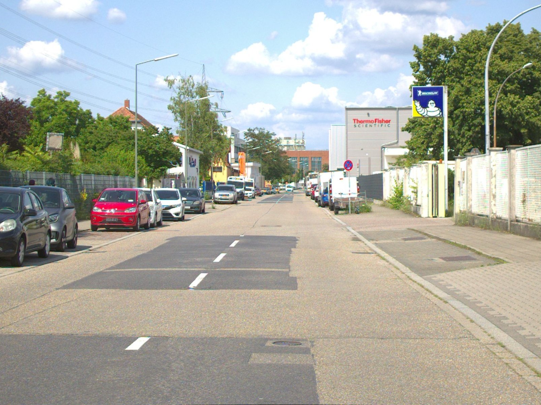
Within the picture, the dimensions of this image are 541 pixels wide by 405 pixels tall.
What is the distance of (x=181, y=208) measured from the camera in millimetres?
52570

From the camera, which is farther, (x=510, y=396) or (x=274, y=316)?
(x=274, y=316)

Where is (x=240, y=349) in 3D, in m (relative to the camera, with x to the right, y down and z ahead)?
(-0.28, 1.36, 10.82)

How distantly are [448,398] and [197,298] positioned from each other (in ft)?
23.3

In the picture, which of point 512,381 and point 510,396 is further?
point 512,381

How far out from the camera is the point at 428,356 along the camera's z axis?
33.9 ft

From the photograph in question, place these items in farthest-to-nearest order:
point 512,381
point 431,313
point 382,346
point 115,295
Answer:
1. point 115,295
2. point 431,313
3. point 382,346
4. point 512,381

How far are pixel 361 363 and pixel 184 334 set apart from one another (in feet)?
8.11

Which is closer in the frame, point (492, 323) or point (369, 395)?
point (369, 395)

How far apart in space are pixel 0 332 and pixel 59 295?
368 cm

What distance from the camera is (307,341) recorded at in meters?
11.3

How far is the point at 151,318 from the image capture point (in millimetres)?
12983

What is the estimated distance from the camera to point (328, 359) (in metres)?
10.1

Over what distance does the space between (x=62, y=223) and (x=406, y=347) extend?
17.4 m

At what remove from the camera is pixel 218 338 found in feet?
37.5

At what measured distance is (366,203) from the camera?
2405 inches

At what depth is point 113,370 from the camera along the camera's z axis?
9.45 meters

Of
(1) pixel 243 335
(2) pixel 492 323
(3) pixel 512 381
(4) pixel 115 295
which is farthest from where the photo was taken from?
(4) pixel 115 295

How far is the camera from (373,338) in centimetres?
1148

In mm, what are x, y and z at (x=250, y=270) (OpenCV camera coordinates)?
(-355, 1169, 19995)

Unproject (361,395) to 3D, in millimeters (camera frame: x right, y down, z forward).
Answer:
(658, 1391, 8398)

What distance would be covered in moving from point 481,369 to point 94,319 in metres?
5.04

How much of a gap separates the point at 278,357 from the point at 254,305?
3.98 m
